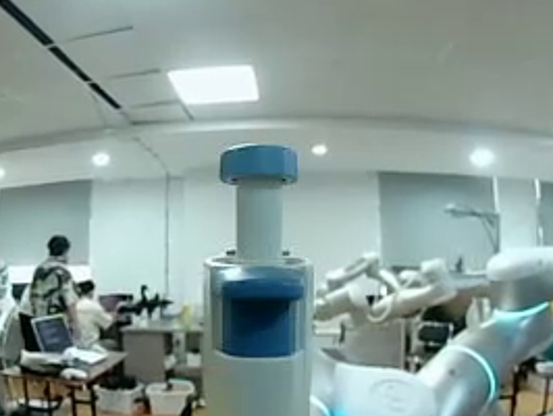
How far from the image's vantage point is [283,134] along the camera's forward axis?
13.581 ft

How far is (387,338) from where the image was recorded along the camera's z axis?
16.033 feet

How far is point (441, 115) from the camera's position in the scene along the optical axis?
375.4cm

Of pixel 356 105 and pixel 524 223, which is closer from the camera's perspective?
pixel 356 105

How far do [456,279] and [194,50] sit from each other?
80.66 inches

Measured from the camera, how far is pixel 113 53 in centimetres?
255.0

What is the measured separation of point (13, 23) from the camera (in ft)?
6.50

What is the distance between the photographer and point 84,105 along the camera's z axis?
10.927ft

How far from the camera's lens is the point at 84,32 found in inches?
88.35

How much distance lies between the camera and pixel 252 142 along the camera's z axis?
447.8 cm

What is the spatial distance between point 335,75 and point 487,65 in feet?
3.60

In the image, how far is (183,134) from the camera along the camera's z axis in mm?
4067

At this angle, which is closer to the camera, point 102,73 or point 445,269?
point 445,269

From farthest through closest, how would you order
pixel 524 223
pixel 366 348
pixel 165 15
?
pixel 524 223 > pixel 366 348 > pixel 165 15

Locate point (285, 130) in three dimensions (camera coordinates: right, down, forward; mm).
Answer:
(90, -720, 4026)

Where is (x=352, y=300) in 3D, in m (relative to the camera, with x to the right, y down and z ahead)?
(0.311, 0.371, 1.747)

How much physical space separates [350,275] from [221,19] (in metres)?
1.70

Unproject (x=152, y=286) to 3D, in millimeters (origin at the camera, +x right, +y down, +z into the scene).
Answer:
(-1390, 860, 4772)

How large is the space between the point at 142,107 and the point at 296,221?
2.44m

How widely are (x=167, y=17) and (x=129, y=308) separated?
10.224 ft

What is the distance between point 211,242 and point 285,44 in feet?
9.03

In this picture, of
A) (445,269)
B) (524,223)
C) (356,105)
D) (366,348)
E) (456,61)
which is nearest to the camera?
(445,269)
